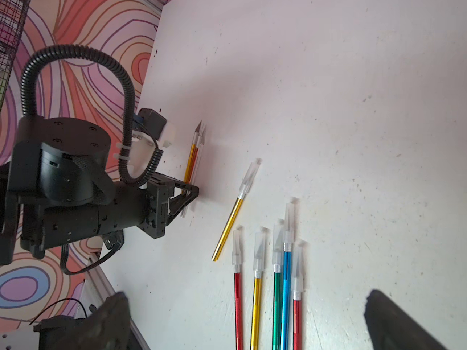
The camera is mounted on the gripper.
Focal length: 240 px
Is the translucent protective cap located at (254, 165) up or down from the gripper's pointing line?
In the gripper's own frame, the vertical direction toward the translucent protective cap located at (254, 165) is down.

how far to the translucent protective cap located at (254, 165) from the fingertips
The translucent protective cap located at (254, 165) sits 24.8 centimeters from the gripper's fingertips.

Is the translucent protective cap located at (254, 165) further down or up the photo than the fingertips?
In the photo, the translucent protective cap located at (254, 165) appears further up.

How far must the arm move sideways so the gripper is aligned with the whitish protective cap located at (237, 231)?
Relative to the jaws, the side-to-side position of the whitish protective cap located at (237, 231) is 1.8 centimeters left.

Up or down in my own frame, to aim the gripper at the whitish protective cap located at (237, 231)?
In the tool frame, pointing straight at the whitish protective cap located at (237, 231) requires the gripper to move down.

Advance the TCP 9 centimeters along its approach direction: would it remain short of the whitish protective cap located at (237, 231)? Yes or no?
Yes

